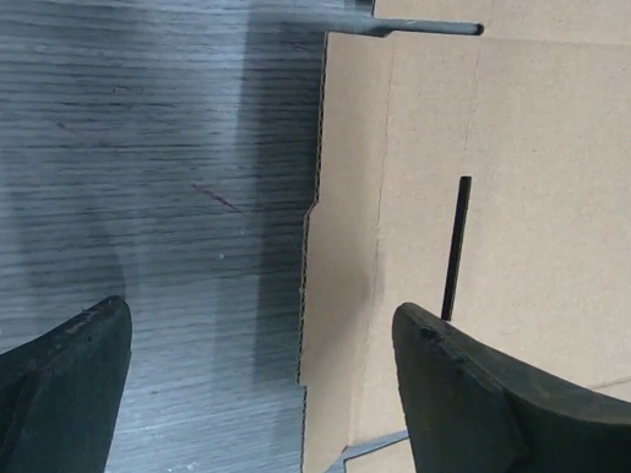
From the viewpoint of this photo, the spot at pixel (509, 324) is 22 cm away.
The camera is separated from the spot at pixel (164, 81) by 13 cm.
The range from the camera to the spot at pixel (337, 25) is 14 cm.
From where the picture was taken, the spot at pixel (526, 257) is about 20 cm away.
